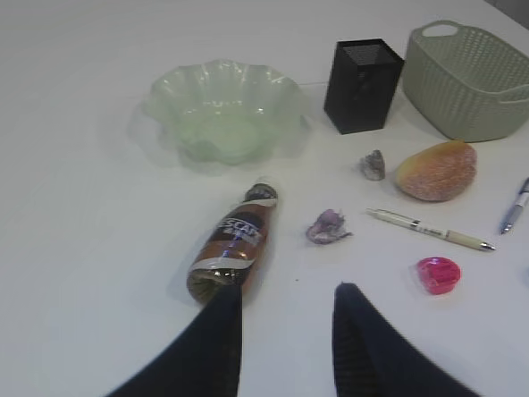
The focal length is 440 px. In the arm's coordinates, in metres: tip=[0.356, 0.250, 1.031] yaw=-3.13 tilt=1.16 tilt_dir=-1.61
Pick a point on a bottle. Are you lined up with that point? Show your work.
Bottle: at (232, 249)
Going straight down, the gripper lands: below the picture
Error right in the picture: about -0.021 m
Error up in the picture: about 0.191 m
Picture right, in the arm's axes = (cos(yaw), sin(yaw)) = (cos(-3.13), sin(-3.13)) = (-1.000, -0.012)
Picture up, in the arm's axes = (-sin(yaw), cos(yaw)) = (0.012, -1.000)
Move = error right * picture right + error up * picture up = -0.021 * (-1.000, -0.012) + 0.191 * (0.012, -1.000) = (0.023, -0.191) m
Goal = tip + move = (0.356, 0.250) + (0.023, -0.191) = (0.379, 0.059) m
Length of the move = sqrt(0.023^2 + (-0.191)^2) = 0.192 m
Lined up (within 0.02 m)? 0.192 >= 0.02, so no
